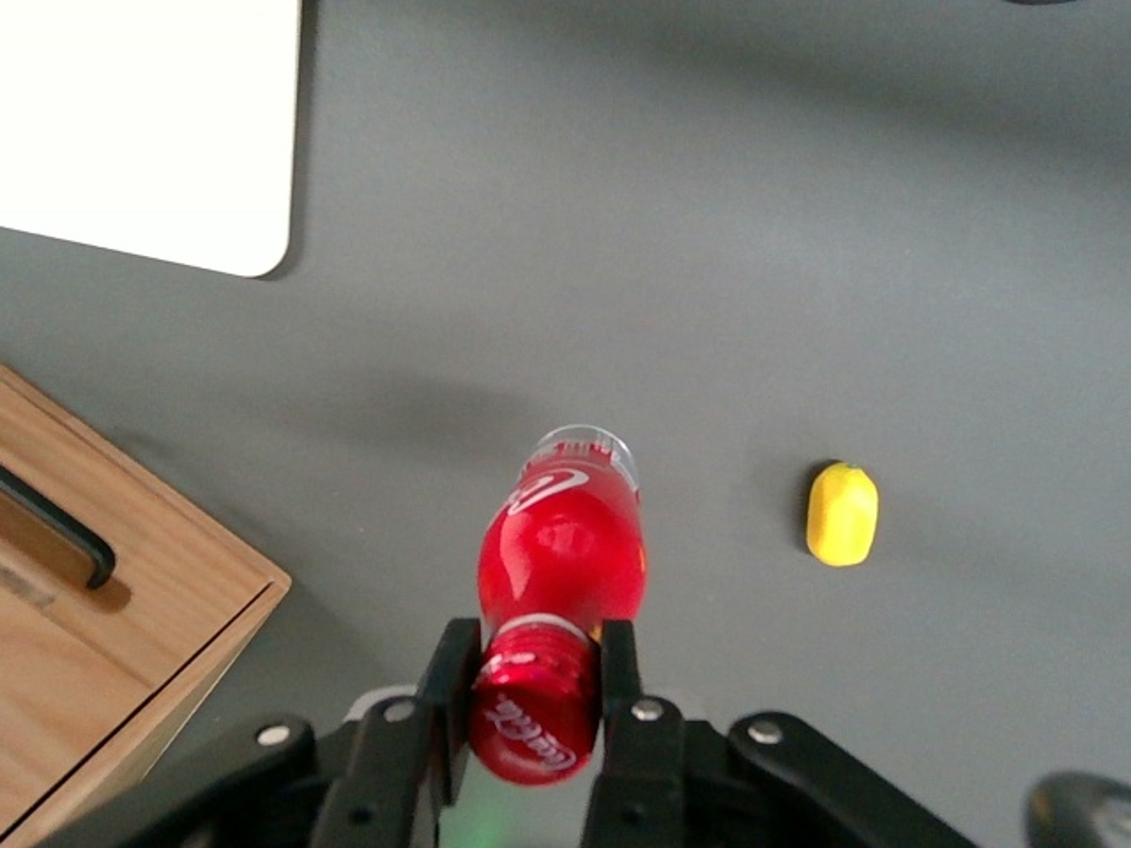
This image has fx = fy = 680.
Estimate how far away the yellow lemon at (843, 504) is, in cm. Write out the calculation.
Actual span ≈ 7.9 cm
Edges: (839, 566), (846, 464)
Apparent span = √((846 − 839)² + (566 − 464)²) = 102 px
Distance from the camera = focal length × actual span ÷ apparent span = 680 × 7.9 ÷ 102 = 52.7 cm
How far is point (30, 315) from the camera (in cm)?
55.8
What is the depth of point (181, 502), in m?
0.588
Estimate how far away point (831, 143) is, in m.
0.468
